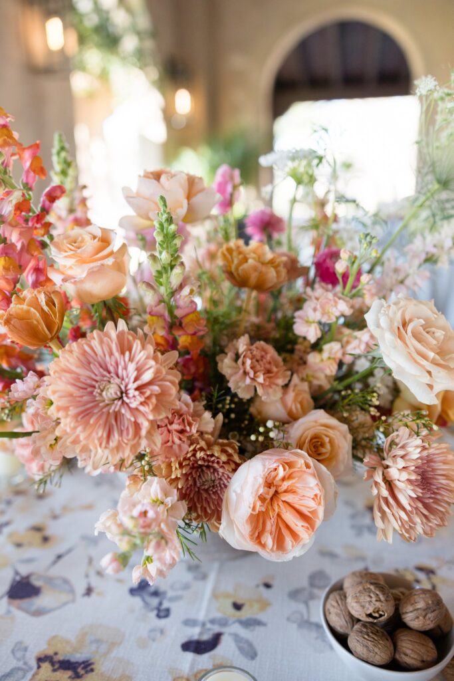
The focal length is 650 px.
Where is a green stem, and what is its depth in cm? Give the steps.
Position in the image: (405, 224)
Opposite edges: (369, 271), (437, 182)
Span in the image = √((437 - 369)² + (271 - 182)²) = 112 px
True span ≈ 10.6 cm
Distance = focal length · true span / span in the image = 650 · 10.6 / 112 = 61.5 cm
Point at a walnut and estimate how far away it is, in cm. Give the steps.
Position in the image: (371, 602)
Opposite edges: (347, 596), (395, 608)
Span in the image = √((395 - 347)² + (608 - 596)²) = 49 px
True span ≈ 3.8 cm
Distance = focal length · true span / span in the image = 650 · 3.8 / 49 = 50.4 cm
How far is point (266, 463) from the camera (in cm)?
46.7
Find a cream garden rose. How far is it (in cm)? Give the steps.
Position in the image: (278, 503)
Opposite edges: (228, 543), (324, 466)
Span in the image = √((324 - 228)² + (543 - 466)²) = 123 px
True span ≈ 8.8 cm
Distance = focal length · true span / span in the image = 650 · 8.8 / 123 = 46.5 cm
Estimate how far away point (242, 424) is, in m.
0.571
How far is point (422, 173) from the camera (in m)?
0.626
